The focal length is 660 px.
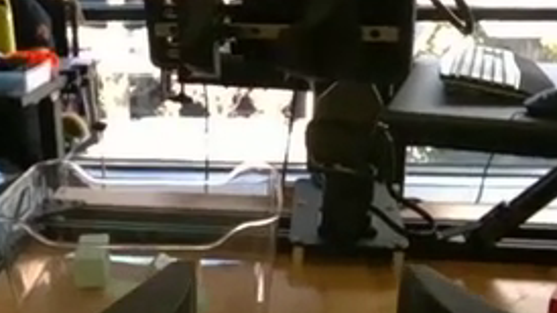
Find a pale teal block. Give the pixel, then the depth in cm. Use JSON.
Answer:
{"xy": [90, 259], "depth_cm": 65.4}

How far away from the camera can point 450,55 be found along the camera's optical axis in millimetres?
1433

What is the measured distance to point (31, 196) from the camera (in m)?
0.754

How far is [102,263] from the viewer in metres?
0.653

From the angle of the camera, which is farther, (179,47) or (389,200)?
(389,200)

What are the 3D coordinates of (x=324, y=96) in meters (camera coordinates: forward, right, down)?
(0.683, 0.045, -0.061)

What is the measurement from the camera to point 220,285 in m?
0.652

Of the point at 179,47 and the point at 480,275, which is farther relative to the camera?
the point at 480,275

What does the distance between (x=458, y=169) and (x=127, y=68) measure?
2.487 metres

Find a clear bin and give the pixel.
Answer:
(155, 222)

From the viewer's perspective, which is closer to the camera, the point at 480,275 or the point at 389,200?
the point at 480,275

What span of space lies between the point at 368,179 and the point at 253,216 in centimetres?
15.2

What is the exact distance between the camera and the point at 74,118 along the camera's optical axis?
2860 mm

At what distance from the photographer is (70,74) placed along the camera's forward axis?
2416 millimetres

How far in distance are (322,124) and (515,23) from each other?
3020mm

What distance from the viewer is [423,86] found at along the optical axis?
4.259 feet

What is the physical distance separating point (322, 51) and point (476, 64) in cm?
99.5

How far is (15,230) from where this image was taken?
686 millimetres

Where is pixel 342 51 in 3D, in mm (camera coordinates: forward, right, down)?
(443, 41, -69)
